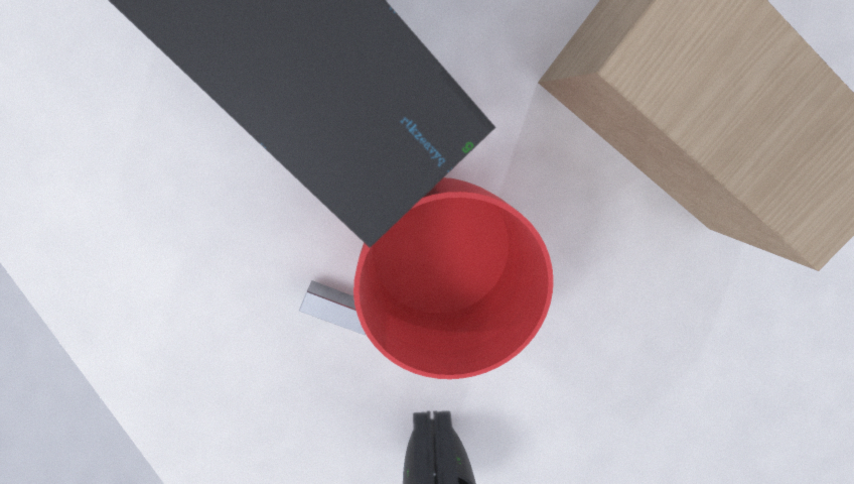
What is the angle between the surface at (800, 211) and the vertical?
~90°
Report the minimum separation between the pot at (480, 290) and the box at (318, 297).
~12mm
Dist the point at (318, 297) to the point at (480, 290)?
~121mm
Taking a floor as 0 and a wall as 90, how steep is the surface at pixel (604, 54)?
~89°
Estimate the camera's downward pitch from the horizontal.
~73°
